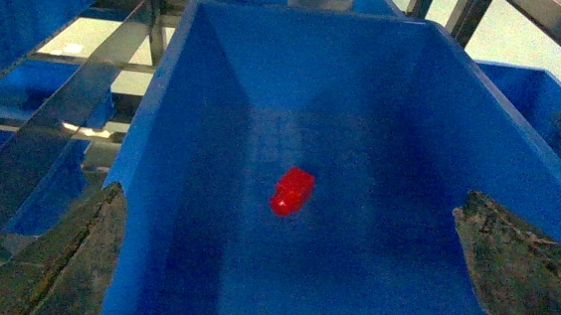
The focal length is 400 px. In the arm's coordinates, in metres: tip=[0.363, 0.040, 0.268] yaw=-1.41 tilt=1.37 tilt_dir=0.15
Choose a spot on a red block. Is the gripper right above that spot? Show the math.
Red block: pixel (291, 192)
Spot straight below the gripper: below the image
Offset right in the image ≈ 0.050 m
Offset up in the image ≈ 0.222 m
Image right, in the arm's axes = (cos(yaw), sin(yaw)) = (cos(-1.41), sin(-1.41)) = (0.160, -0.987)
Image up, in the arm's axes = (-sin(yaw), cos(yaw)) = (0.987, 0.160)
Move = offset right * image right + offset up * image up = 0.050 * (0.160, -0.987) + 0.222 * (0.987, 0.160) = (0.227, -0.014) m
Goal = tip + move = (0.363, 0.040) + (0.227, -0.014) = (0.590, 0.026) m
Length of the move = sqrt(0.227^2 + (-0.014)^2) = 0.227 m
Lined up (within 0.02 m)? 0.227 >= 0.02, so no
